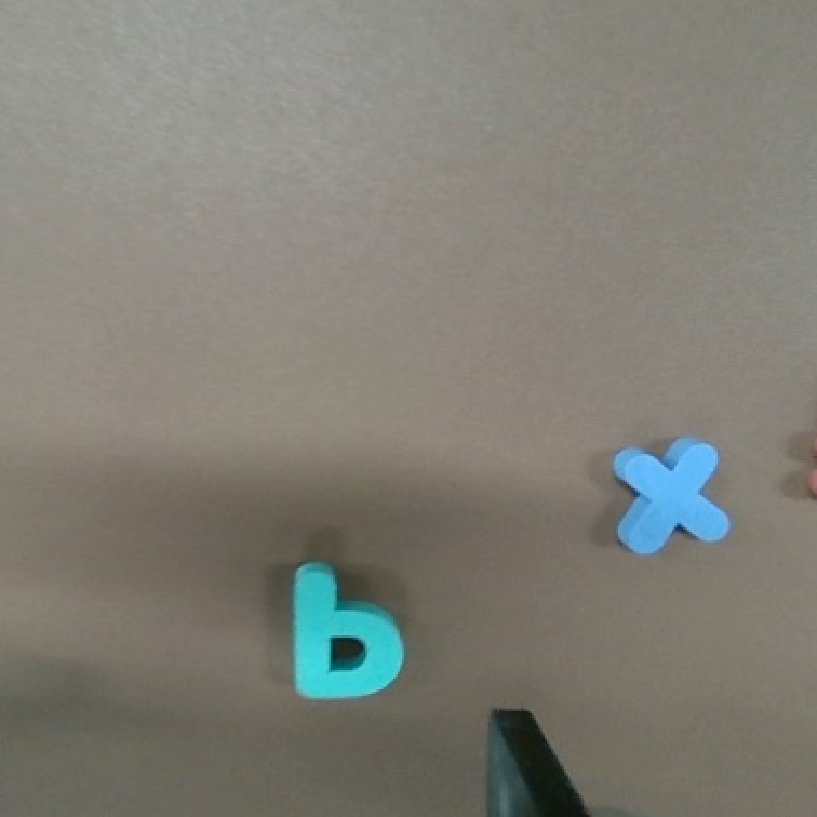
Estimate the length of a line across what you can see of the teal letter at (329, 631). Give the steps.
Physical size ≈ 2.4 cm
Opposite edges: (292, 631), (400, 631)
Size in pixels = 400 − 292 = 108 px
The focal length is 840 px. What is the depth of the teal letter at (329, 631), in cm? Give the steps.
Distance = focal length × physical size / size in pixels = 840 × 2.4 / 108 = 18.7 cm
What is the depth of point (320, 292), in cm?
18.6
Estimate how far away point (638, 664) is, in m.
0.201
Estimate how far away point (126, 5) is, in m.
0.177
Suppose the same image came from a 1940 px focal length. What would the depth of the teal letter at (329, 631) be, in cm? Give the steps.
Distance = focal length × physical size / size in pixels = 1940 × 2.4 / 108 = 43.1 cm
